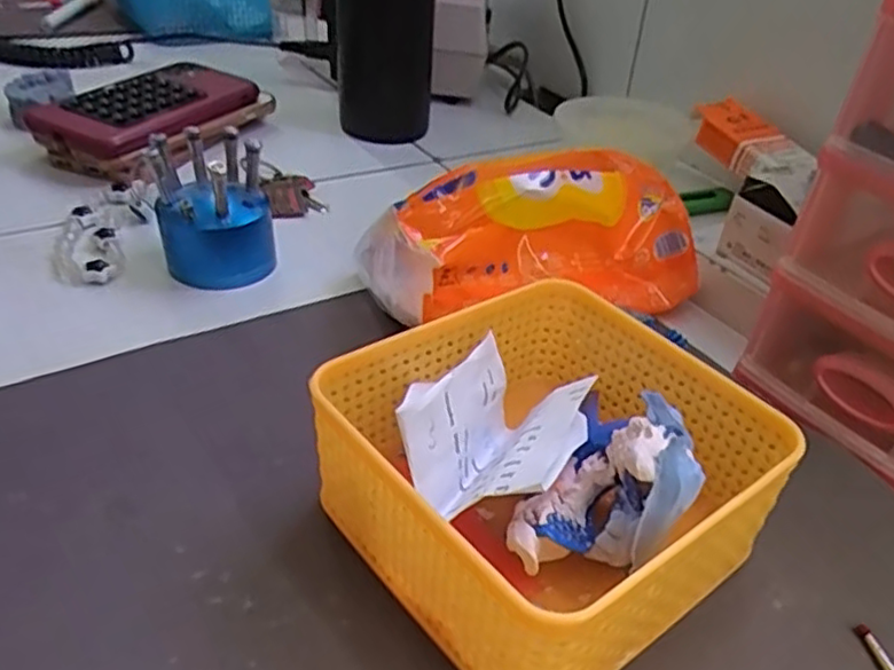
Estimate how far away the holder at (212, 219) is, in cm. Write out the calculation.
Opposite edges: (195, 128), (196, 289)
True size ≈ 8.7 cm
Apparent size = √((196 - 195)² + (289 - 128)²) = 161 px
Focal length ≈ 740 px
Distance from the camera = focal length × true size / apparent size = 740 × 8.7 / 161 = 40.0 cm
